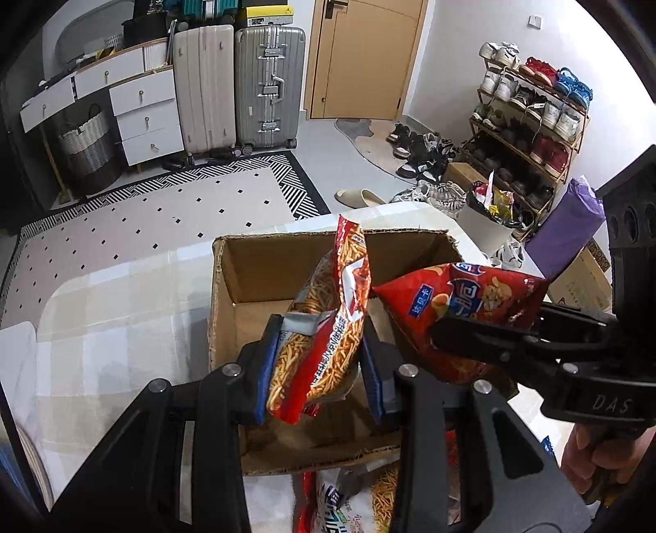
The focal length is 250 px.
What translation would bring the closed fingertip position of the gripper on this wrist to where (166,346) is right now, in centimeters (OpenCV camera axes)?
(-15.1, 5.1, 7.3)

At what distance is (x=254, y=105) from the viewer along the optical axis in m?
1.172

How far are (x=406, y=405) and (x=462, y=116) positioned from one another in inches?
95.68

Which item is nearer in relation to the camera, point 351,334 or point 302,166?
point 351,334

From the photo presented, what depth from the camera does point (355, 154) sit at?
1588mm

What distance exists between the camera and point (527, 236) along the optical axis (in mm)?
1290

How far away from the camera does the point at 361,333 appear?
0.329ft

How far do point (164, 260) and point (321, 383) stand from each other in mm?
269

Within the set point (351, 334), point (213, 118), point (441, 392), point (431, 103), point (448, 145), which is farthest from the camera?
point (431, 103)

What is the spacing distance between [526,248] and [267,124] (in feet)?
6.005

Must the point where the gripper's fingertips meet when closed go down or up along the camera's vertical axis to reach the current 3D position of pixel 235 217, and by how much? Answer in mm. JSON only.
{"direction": "up", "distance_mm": 209}

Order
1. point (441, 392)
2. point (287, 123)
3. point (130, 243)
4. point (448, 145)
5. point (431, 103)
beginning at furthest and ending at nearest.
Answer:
point (431, 103) → point (448, 145) → point (287, 123) → point (130, 243) → point (441, 392)

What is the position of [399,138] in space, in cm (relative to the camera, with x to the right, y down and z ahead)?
(60.7, -93.1, 174.1)

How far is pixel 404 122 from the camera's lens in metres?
2.282

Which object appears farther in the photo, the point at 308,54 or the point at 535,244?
the point at 308,54

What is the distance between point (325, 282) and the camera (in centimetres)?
11.4

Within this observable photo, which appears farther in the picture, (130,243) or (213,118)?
(213,118)

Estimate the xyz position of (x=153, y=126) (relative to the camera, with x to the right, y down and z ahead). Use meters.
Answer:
(-0.911, -0.722, 1.009)

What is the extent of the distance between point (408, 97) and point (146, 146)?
245.5cm

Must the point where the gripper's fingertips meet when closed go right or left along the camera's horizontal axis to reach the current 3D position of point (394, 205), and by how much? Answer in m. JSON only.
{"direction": "right", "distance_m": 0.123}

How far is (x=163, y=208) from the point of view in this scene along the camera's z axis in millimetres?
1021

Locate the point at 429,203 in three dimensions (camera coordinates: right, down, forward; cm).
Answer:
(57.0, -29.3, 122.7)

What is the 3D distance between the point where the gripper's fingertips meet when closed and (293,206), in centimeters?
103.1

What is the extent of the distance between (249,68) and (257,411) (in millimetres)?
1426

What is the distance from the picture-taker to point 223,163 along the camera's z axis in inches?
51.75

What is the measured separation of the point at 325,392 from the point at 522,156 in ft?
5.768

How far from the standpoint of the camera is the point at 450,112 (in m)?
1.816
